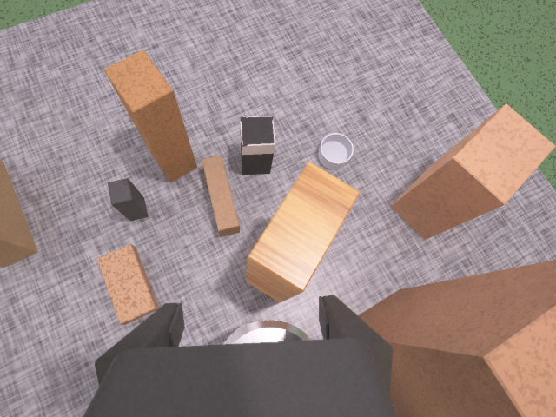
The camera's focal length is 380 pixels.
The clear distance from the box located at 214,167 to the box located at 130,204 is 6 centimeters.
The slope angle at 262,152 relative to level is 90 degrees.
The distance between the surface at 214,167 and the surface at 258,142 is 5 centimeters.
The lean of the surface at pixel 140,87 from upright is 90 degrees.
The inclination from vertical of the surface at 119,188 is 90 degrees.
